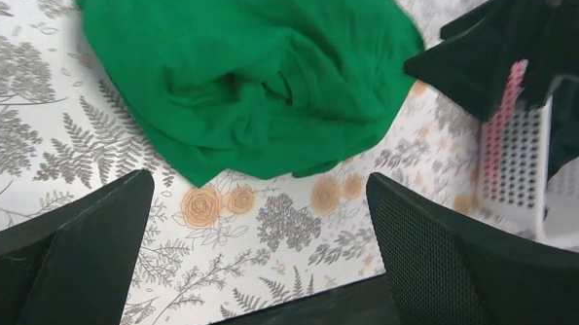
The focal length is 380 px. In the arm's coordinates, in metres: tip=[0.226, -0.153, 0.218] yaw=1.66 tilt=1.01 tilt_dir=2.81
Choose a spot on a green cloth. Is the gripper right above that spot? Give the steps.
Green cloth: pixel (253, 46)
Spot straight below the gripper: (129, 155)
Offset right in the image ≈ 0.075 m
Offset up in the image ≈ 0.086 m
Image right, in the arm's axes = (cos(yaw), sin(yaw)) = (cos(1.66), sin(1.66)) = (-0.089, 0.996)
Image up, in the arm's axes = (-sin(yaw), cos(yaw)) = (-0.996, -0.089)
Move = offset right × image right + offset up × image up = 0.075 × (-0.089, 0.996) + 0.086 × (-0.996, -0.089) = (-0.092, 0.067) m
Target = tip + move = (0.226, -0.153) + (-0.092, 0.067) = (0.134, -0.086) m
Distance to move = √((-0.092)² + 0.067²) = 0.114 m
Lined up (within 0.02 m)? 0.114 ≥ 0.02, so no
